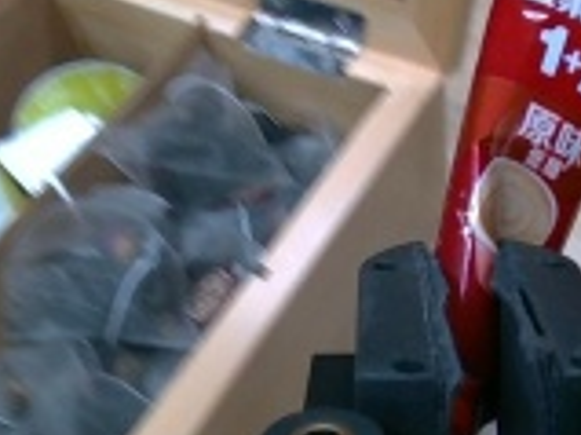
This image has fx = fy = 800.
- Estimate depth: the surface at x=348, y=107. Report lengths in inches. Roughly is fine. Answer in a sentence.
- Measured from the camera, the surface at x=348, y=107 is 9 inches away.
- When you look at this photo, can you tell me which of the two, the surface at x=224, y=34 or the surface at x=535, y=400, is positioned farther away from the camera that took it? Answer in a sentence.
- Checking the surface at x=224, y=34 against the surface at x=535, y=400, the farther from the camera turns out to be the surface at x=224, y=34.
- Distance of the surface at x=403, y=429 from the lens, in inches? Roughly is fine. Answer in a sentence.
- Seen from the camera, the surface at x=403, y=429 lies at a depth of 3 inches.
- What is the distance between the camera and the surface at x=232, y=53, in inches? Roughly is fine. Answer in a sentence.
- From where the picture was taken, the surface at x=232, y=53 is about 10 inches away.
